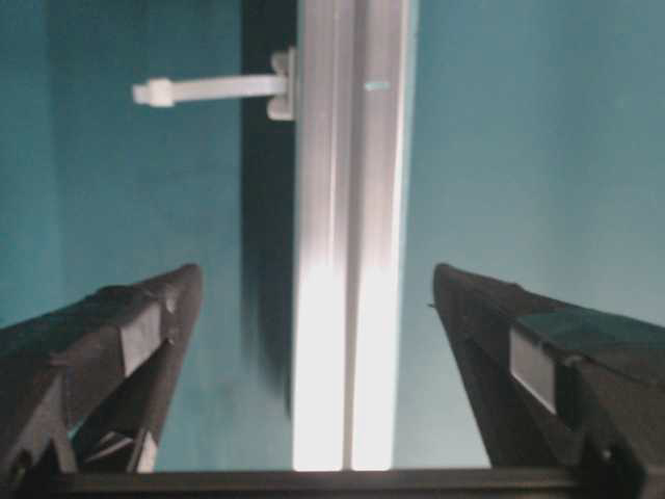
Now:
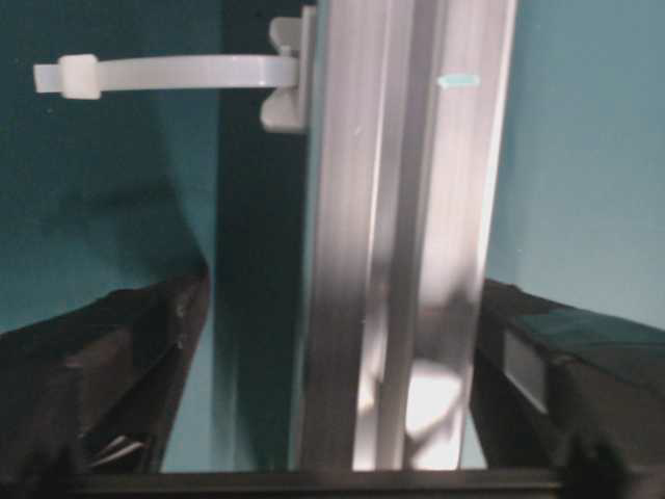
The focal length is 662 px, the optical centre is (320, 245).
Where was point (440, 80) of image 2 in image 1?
[366, 85]
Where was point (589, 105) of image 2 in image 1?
[484, 99]
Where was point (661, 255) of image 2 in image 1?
[540, 197]
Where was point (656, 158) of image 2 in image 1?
[531, 132]
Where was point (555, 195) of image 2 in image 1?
[465, 160]
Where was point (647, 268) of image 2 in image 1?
[531, 207]
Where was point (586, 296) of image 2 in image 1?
[491, 228]
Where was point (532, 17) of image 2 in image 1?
[442, 43]
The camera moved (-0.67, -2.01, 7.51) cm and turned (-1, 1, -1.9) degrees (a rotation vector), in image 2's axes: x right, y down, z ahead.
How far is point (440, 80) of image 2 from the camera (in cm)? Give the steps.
In image 1: (366, 85)
Lens distortion: small
Corrected for the turn = (366, 85) rotated by (1, -1, 1.9) degrees = (360, 74)
Parallax in x = 360 - 440 = -80 px
Pixels from centre = 360 - 320 = 40 px
Depth = (focal length × move right - pixels from centre × move ahead) / parallax = (662 × (-0.67) - 40 × 7.51) / (-80) = (-443.54 - 300.4) / (-80) = -743.94 / (-80) = 9.3 cm
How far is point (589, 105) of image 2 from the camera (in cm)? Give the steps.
In image 1: (484, 99)
Lens distortion: small
Corrected for the turn = (484, 99) rotated by (1, -1, 1.9) degrees = (477, 93)
Parallax in x = 477 - 589 = -112 px
Pixels from centre = 477 - 320 = 157 px
Depth = (focal length × move right - pixels from centre × move ahead) / parallax = (662 × (-0.67) - 157 × 7.51) / (-112) = (-443.54 - 1179.07) / (-112) = -1622.61 / (-112) = 14.5 cm
